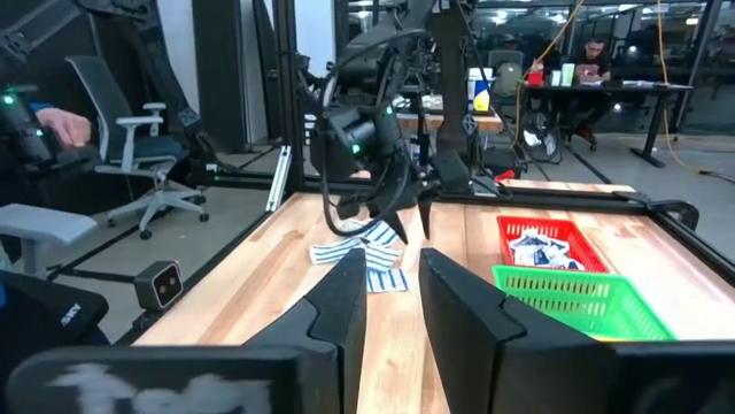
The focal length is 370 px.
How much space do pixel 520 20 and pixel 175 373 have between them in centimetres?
460.8

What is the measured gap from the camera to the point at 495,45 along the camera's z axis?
3.949 meters

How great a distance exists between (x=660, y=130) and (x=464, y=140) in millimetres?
4762

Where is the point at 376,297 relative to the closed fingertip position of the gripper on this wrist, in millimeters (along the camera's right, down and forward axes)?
(4, 101, 381)

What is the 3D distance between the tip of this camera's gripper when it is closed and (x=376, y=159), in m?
0.367

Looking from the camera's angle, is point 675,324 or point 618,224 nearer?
point 675,324

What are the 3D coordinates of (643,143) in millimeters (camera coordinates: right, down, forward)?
(3262, -726, 4350)

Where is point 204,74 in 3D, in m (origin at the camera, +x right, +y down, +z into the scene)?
(-1.514, -1.237, 3.526)

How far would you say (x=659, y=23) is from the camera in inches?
147.12

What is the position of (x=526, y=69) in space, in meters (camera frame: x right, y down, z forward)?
(1.650, -1.387, 3.817)

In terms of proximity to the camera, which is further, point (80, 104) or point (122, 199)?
point (122, 199)

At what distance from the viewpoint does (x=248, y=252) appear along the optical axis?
59.6cm

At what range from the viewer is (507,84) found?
364.3 cm

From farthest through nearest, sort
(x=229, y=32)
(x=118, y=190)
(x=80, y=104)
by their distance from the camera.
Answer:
(x=229, y=32), (x=118, y=190), (x=80, y=104)

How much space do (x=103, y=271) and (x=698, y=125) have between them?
5.671m

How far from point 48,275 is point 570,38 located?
4770 millimetres

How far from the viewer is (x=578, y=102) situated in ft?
13.132

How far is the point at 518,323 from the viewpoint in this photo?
0.064 m

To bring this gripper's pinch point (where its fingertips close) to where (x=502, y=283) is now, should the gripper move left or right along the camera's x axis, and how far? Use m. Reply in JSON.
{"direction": "right", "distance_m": 0.155}

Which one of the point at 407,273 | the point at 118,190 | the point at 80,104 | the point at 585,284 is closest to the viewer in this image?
the point at 585,284

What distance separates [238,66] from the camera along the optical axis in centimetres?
346.5

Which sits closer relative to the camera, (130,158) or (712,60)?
(130,158)

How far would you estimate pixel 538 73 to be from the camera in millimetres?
3803

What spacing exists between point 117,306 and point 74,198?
115.2cm

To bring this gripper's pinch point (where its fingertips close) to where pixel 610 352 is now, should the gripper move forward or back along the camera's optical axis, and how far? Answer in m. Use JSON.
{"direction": "back", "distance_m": 0.072}

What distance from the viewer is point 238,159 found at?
3600 mm

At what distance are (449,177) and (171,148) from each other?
8.279ft
